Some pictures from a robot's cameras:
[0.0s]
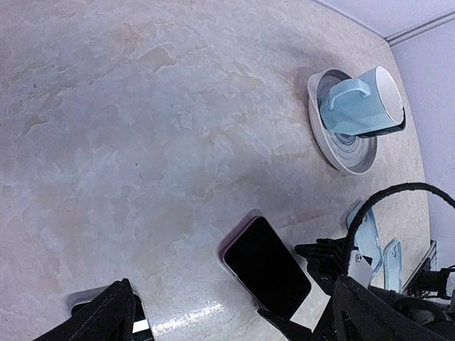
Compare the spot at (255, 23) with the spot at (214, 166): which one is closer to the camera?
The spot at (214, 166)

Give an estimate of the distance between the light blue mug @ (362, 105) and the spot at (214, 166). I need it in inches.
Roughly 7.9 inches

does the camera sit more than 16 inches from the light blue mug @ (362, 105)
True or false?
False

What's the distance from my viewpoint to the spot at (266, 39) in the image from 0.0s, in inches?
Roughly 13.5 inches

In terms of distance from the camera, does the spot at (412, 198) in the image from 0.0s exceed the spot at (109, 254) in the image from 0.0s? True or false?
True

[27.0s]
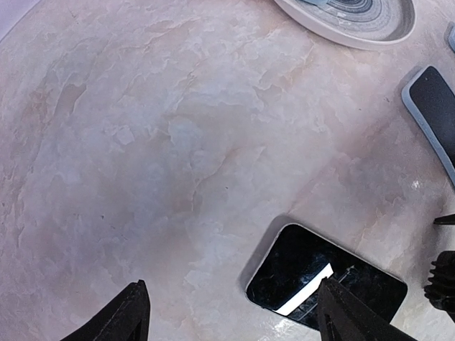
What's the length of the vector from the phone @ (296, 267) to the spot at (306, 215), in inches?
Roughly 1.6 inches

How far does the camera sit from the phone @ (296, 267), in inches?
Roughly 7.3 inches

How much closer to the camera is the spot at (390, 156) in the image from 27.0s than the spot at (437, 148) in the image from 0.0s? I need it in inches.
17.2 inches

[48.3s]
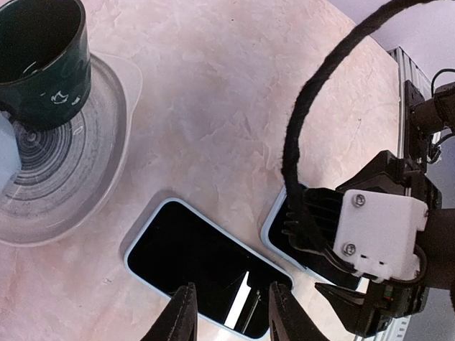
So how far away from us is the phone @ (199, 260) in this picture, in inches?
Roughly 8.0 inches

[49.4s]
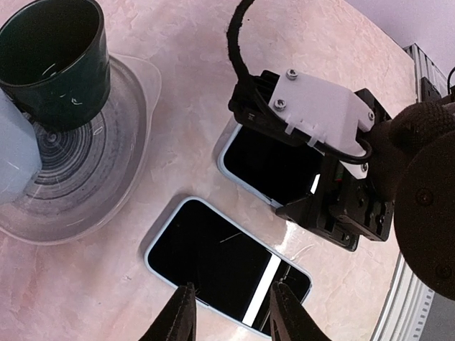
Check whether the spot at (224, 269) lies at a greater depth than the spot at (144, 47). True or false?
False

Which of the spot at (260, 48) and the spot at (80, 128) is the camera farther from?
The spot at (260, 48)

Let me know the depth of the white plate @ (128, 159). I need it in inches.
Roughly 8.0 inches

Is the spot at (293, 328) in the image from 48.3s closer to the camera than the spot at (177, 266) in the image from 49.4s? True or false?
True

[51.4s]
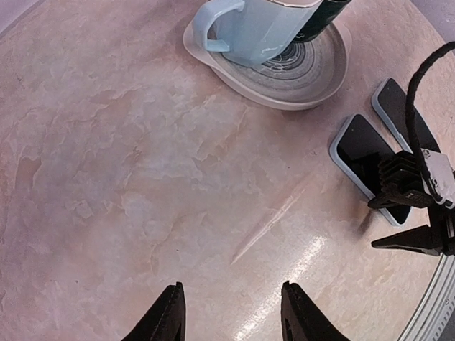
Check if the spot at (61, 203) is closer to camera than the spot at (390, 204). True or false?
True

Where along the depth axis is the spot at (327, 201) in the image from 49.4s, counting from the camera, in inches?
Roughly 6.0 inches

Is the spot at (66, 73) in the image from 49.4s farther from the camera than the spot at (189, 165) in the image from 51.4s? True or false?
False

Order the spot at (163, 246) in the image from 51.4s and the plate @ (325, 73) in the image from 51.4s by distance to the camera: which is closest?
The spot at (163, 246) in the image from 51.4s

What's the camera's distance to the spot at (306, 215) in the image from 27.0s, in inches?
Roughly 7.6 inches

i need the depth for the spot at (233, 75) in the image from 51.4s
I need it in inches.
Roughly 9.8 inches

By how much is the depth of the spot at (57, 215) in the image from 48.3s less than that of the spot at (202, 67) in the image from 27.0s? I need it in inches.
1.5 inches

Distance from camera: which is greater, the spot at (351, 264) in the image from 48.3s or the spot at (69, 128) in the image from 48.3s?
The spot at (69, 128) in the image from 48.3s

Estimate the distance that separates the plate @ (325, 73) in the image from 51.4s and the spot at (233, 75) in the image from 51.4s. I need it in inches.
Roughly 4.7 inches

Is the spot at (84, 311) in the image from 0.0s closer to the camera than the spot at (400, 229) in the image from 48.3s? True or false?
True

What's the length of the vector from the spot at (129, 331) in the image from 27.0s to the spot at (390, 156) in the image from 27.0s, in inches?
Roughly 9.1 inches

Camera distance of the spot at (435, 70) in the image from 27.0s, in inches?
Roughly 7.8 inches

